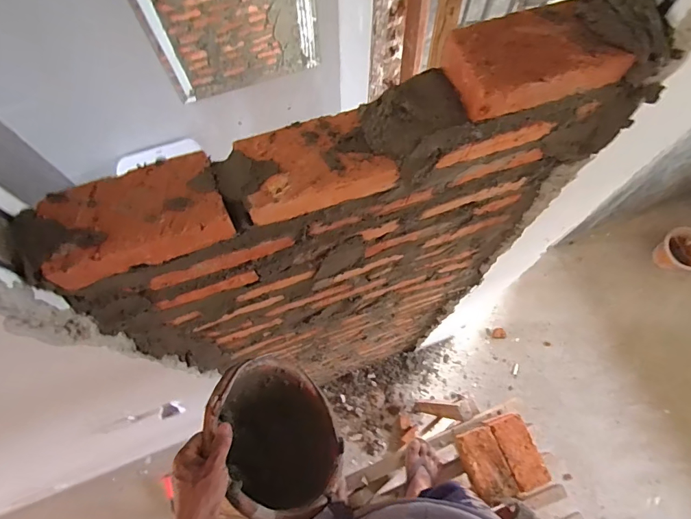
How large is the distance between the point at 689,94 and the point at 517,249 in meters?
0.952

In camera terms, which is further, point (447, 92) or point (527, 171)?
point (527, 171)

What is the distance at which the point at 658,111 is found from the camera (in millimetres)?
1624

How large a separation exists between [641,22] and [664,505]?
224.3 centimetres

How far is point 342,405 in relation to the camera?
6.613 feet

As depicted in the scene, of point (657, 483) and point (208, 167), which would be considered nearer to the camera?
point (208, 167)

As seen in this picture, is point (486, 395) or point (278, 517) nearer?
point (278, 517)

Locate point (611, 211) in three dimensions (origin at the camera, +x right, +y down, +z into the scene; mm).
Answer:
(1299, -235, 1995)

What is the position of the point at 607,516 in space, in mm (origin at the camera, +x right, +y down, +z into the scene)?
(1166, 1147, 1856)

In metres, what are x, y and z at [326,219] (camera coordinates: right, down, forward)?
(-0.024, -0.051, 0.519)

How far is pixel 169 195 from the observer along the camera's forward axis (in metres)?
0.446

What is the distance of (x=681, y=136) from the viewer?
155.3 cm

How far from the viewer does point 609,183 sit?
1873 millimetres

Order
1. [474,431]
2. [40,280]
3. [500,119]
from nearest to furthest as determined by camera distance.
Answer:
[40,280], [500,119], [474,431]

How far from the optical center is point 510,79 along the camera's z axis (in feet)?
1.373

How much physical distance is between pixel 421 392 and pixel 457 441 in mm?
878

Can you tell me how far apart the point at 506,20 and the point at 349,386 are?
1.828 meters

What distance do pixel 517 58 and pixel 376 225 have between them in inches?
10.57

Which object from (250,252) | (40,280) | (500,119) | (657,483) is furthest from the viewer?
(657,483)

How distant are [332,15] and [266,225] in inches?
55.01

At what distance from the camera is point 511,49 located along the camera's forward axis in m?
0.428

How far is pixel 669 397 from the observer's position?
6.686 ft

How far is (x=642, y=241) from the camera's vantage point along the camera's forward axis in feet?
7.245
